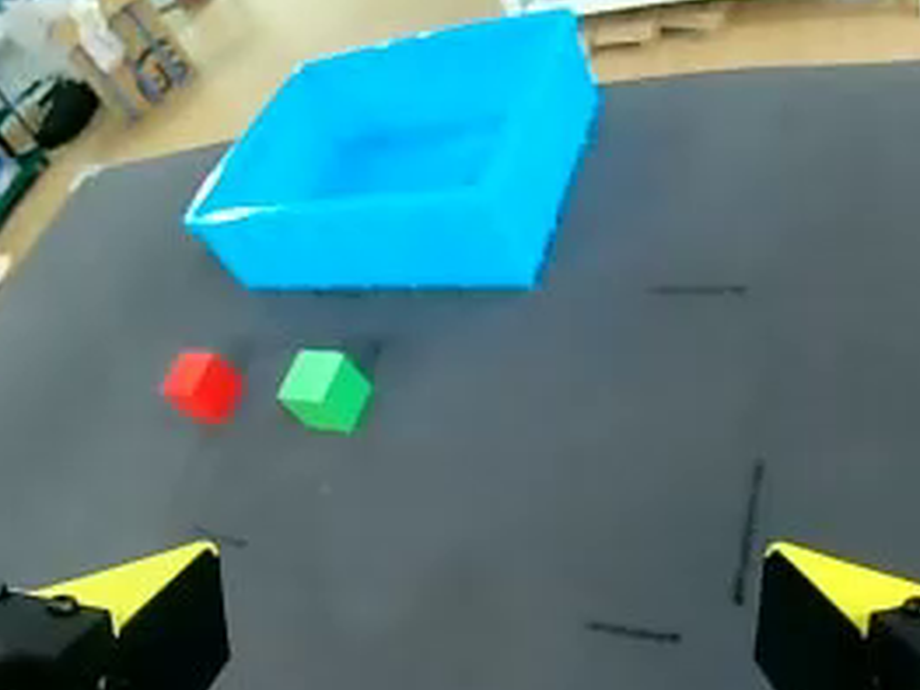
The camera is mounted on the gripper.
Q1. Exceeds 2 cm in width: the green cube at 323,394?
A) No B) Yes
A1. B

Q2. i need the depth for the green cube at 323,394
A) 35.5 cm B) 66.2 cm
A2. A

